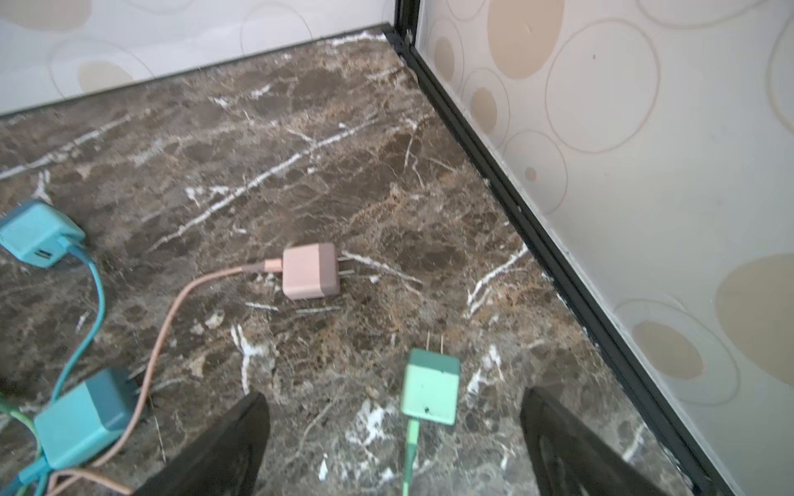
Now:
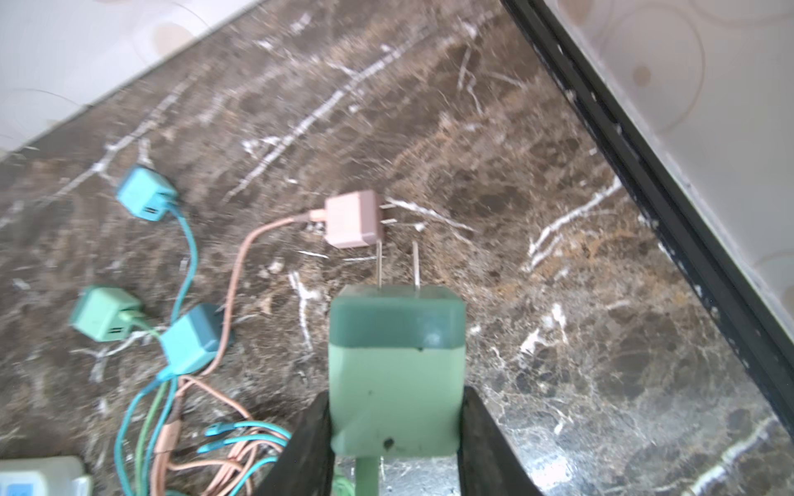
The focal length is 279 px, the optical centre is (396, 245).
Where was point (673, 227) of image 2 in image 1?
[563, 282]
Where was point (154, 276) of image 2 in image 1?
[28, 337]
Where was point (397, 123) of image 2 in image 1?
[352, 187]
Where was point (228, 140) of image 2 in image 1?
[166, 185]
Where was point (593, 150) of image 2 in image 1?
[507, 223]
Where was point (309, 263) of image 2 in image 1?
[257, 316]
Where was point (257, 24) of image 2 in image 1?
[212, 83]
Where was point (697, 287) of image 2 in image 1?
[584, 327]
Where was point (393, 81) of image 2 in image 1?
[348, 152]
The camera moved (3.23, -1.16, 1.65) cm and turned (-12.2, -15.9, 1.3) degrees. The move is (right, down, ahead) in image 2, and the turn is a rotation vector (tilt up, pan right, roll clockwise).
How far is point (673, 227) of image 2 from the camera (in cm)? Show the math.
Same point in image 1: (563, 282)
Lens distortion: small
With the camera's turn undone = (563, 282) rotated by (12.2, 15.9, -1.3) degrees = (692, 218)
Parallax in x = 692 - 673 = 19 px
Pixels from centre = 692 - 396 = 296 px
Depth = (focal length * move right - pixels from centre * move ahead) / parallax = (279 * 3.23 - 296 * 1.65) / 19 = (901.17 - 488.4) / 19 = 412.77 / 19 = 21.7 cm
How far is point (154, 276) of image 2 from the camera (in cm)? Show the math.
Same point in image 1: (28, 337)
Lens distortion: small
With the camera's turn undone = (28, 337) rotated by (12.2, 15.9, -1.3) degrees = (196, 266)
Parallax in x = 196 - 154 = 42 px
Pixels from centre = 196 - 396 = -200 px
Depth = (focal length * move right - pixels from centre * move ahead) / parallax = (279 * 3.23 - (-200) * 1.65) / 42 = (901.17 - (-330)) / 42 = 1231.17 / 42 = 29.3 cm
